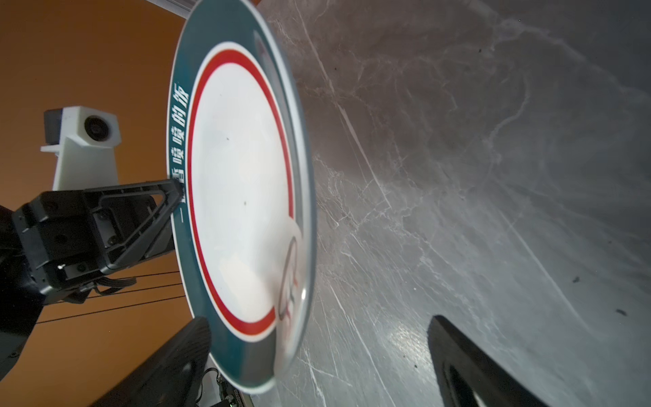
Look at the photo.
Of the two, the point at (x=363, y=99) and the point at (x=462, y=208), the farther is the point at (x=363, y=99).
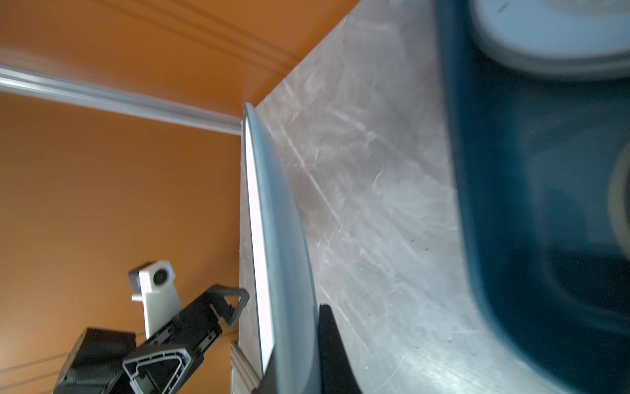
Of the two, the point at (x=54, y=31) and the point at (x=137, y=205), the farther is the point at (x=137, y=205).
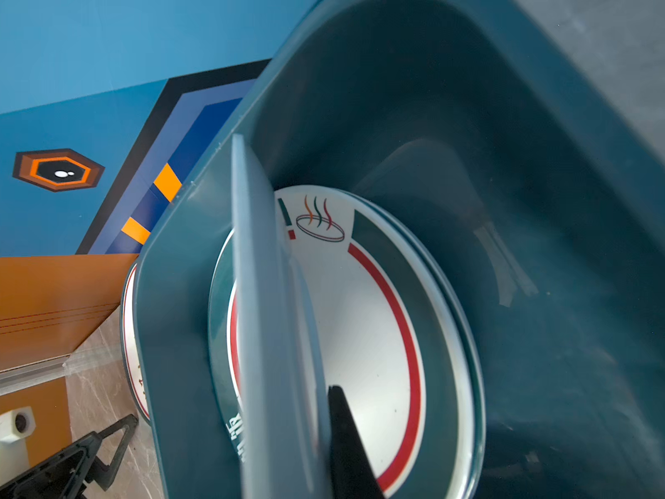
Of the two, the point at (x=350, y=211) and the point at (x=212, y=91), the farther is the point at (x=212, y=91).
